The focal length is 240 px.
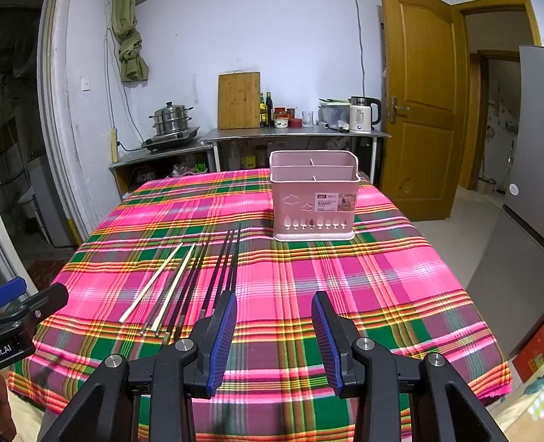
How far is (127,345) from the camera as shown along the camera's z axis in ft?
0.795

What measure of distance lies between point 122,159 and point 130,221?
1186mm

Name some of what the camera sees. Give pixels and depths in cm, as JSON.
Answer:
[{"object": "pink divided utensil basket", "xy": [313, 196], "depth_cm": 39.2}, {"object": "wooden door", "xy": [416, 91], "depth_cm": 132.0}, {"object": "kettle", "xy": [363, 114], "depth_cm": 133.4}, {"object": "cutting board", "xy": [239, 100], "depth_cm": 164.6}, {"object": "table", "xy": [373, 289], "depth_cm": 31.4}]

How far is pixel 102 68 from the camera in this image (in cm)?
109.7

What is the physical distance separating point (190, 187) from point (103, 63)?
1394 millimetres

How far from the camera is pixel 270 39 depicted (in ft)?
4.825

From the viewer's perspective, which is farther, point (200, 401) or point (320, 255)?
point (320, 255)

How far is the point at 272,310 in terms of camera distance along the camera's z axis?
0.296 m

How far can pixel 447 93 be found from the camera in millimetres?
1310

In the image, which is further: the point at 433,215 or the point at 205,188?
the point at 433,215

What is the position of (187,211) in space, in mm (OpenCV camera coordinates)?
(-205, -25, 566)

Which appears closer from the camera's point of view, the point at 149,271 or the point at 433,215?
the point at 149,271

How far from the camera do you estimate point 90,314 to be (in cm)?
28.3

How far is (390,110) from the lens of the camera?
1.393 metres

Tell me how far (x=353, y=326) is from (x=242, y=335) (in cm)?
21.1

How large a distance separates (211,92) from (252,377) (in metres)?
1.901

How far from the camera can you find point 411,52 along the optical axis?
1.174 m

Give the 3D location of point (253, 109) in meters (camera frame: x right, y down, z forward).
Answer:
(-0.136, -0.826, 1.663)
